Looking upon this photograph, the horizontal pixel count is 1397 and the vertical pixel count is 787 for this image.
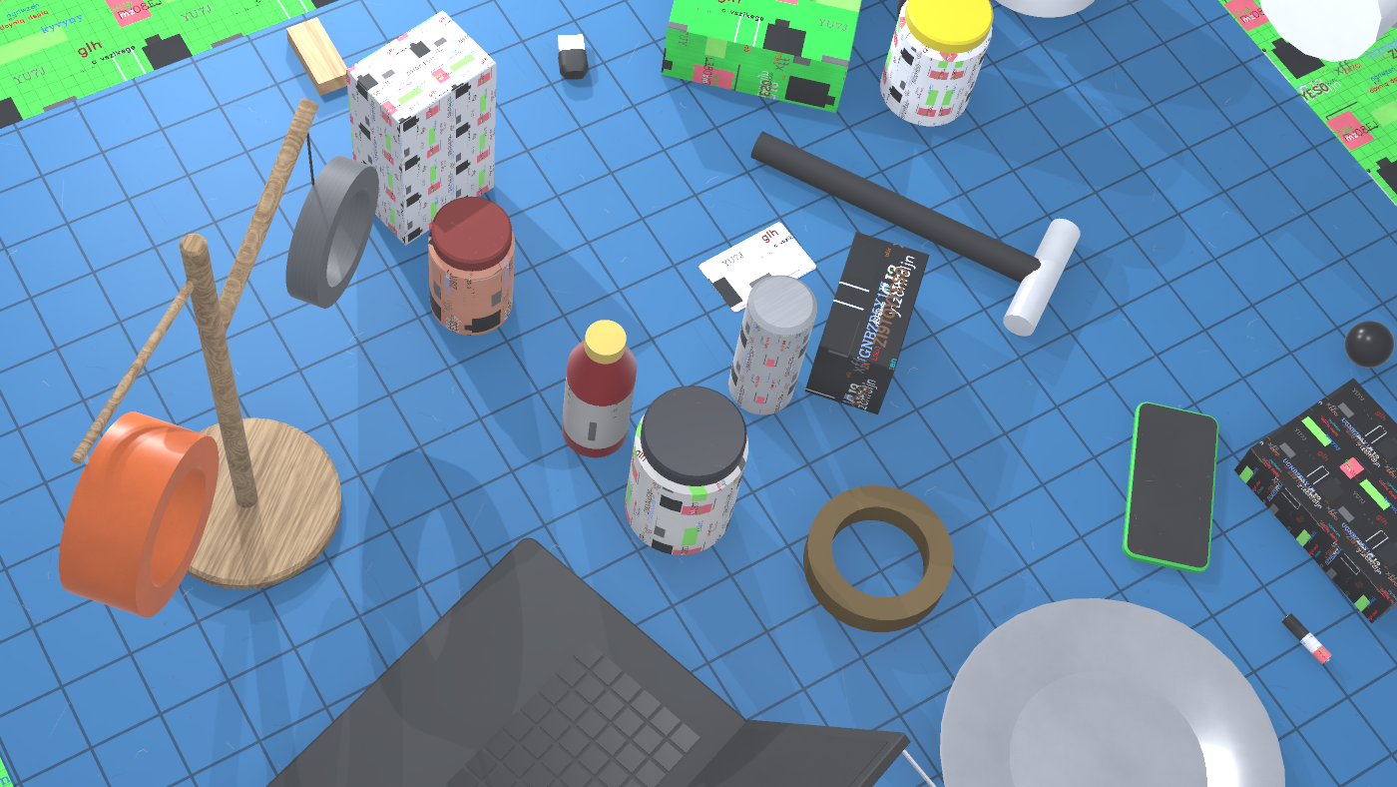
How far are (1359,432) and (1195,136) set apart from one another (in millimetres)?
330

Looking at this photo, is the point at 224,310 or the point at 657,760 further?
the point at 657,760

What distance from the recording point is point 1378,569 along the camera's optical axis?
156.6 centimetres

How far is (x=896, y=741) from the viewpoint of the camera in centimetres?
130.3

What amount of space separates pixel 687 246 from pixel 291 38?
38.8 centimetres

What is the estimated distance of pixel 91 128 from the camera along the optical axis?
169.0cm

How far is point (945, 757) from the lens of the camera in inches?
58.28

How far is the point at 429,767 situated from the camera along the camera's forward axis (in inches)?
56.77

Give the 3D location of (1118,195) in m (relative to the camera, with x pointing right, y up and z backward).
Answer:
(0.367, 0.173, -1.765)

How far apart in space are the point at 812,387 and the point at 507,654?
13.19 inches

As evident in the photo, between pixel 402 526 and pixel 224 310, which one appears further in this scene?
pixel 402 526

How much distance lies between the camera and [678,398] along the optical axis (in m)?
1.472

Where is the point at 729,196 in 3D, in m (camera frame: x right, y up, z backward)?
(0.027, 0.168, -1.723)

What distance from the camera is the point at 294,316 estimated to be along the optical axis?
1.623 m

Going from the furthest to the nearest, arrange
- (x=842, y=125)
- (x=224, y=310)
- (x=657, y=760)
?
(x=842, y=125)
(x=657, y=760)
(x=224, y=310)

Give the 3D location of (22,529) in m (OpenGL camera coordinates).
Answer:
(-0.506, -0.102, -1.511)

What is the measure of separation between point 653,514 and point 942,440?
26.7cm

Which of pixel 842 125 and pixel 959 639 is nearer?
pixel 959 639

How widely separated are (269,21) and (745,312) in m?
1.348

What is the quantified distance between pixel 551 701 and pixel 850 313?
38.5cm

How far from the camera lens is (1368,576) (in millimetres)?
1562

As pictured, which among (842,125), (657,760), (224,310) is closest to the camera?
(224,310)

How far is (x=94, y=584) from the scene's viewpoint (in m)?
1.179
